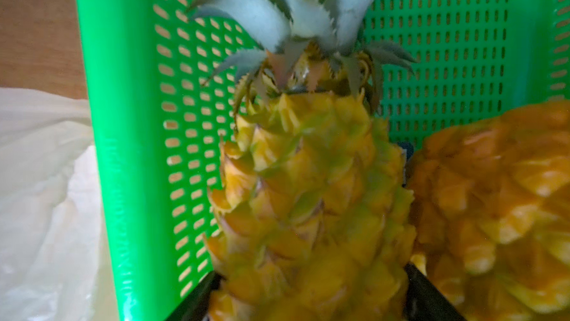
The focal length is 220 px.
The approach depth from the fingertips to the white plastic bag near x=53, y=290 is about 6 cm.
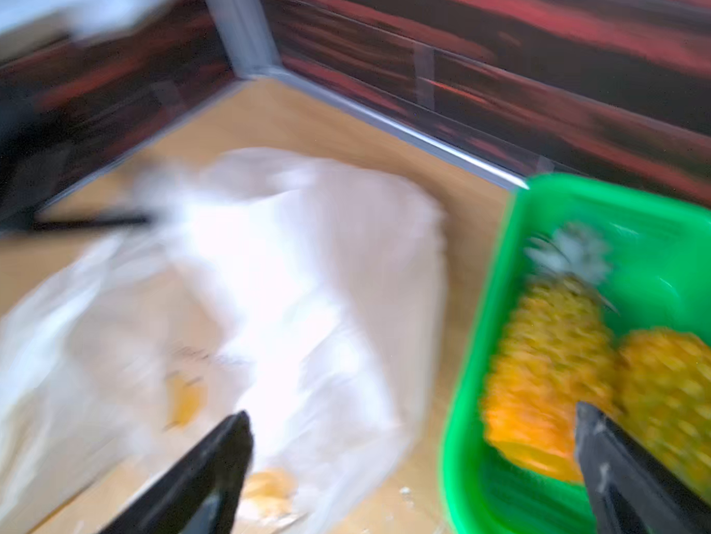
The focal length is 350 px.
The approach depth from the fingertips to the pineapple near x=693, y=417 is about 12 cm.
